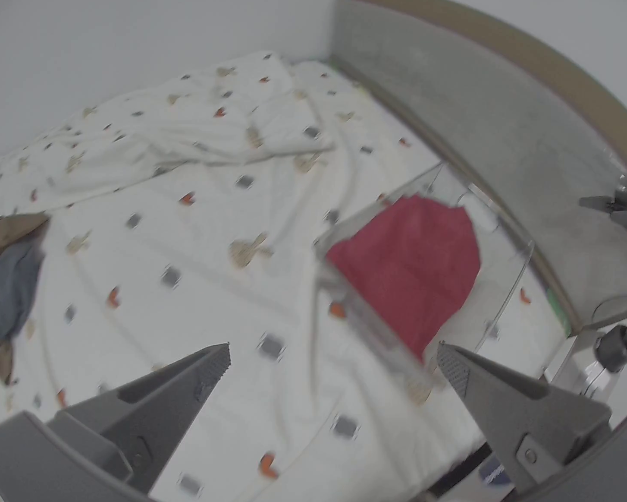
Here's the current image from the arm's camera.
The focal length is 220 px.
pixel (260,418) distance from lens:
11.7 in
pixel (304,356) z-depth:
13.4 in
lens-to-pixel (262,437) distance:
11.1 in
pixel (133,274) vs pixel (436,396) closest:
pixel (436,396)
